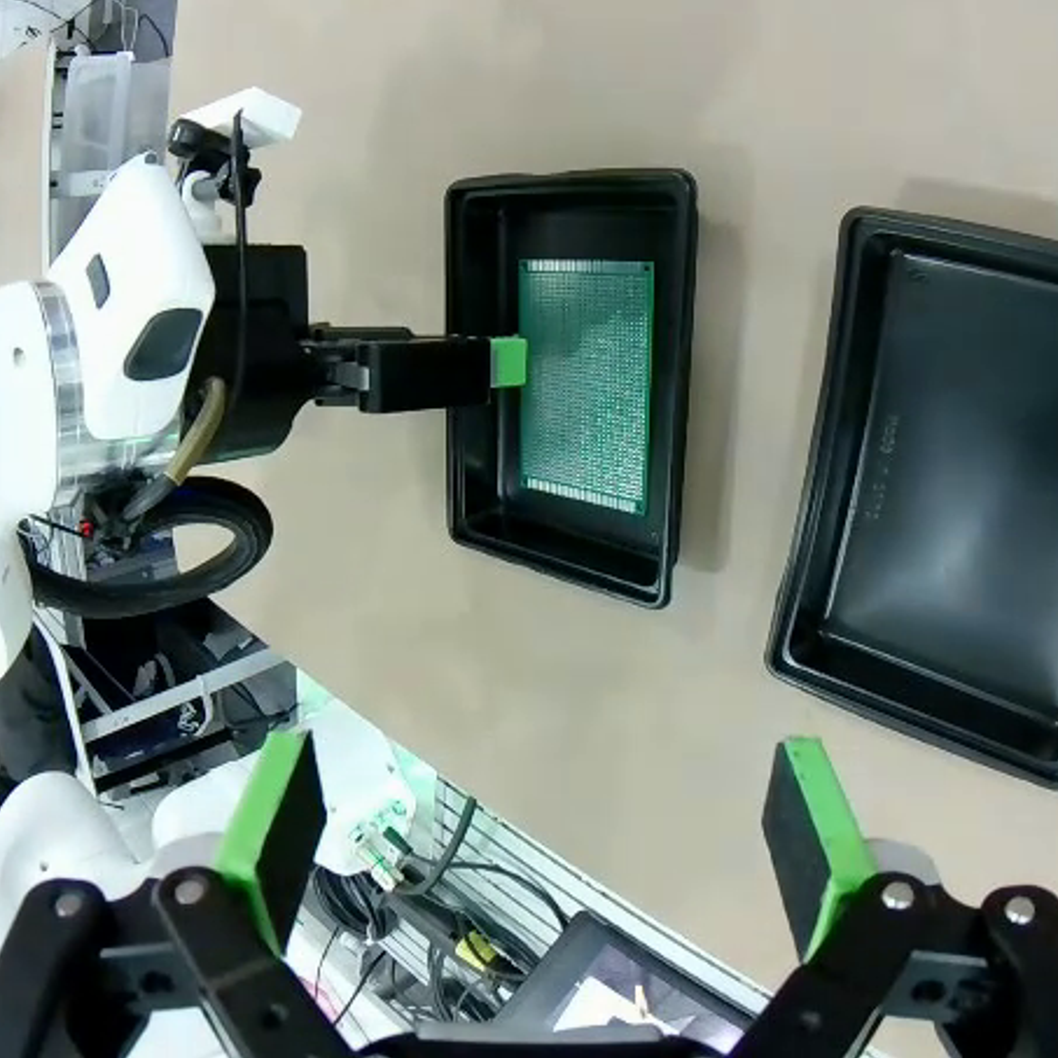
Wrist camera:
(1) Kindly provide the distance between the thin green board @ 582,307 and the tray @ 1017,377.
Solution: 8.0in
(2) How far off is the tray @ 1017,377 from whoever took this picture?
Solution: 10.6in
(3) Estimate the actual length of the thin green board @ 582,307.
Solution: 4.7in
